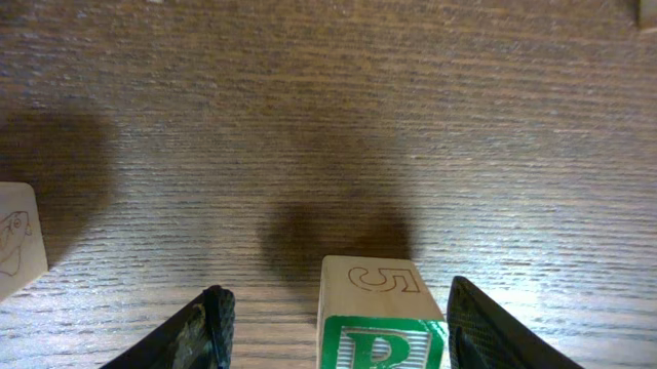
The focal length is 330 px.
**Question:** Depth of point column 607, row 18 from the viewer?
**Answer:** 9.5cm

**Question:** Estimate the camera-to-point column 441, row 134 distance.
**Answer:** 10.3cm

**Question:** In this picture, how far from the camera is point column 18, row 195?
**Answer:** 9.7cm

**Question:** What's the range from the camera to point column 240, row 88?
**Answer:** 9.7cm

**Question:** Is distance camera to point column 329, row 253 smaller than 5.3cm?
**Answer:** no

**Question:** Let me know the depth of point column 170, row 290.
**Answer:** 11.2cm

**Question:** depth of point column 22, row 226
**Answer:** 9.7cm

